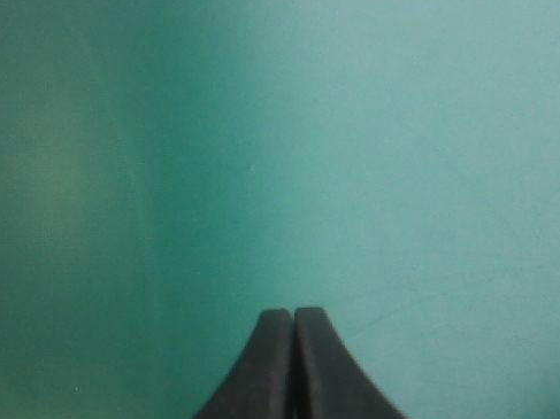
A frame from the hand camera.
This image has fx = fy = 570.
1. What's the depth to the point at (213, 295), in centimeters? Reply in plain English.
From the lens, the point at (213, 295) is about 34.4 centimeters away.
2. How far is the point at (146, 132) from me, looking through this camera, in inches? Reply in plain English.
In this image, the depth of the point at (146, 132) is roughly 15.1 inches.
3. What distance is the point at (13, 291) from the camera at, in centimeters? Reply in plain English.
Along the camera's viewing axis, the point at (13, 291) is 34.7 centimeters out.
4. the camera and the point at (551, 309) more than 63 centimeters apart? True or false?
False
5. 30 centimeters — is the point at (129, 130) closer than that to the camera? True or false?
False
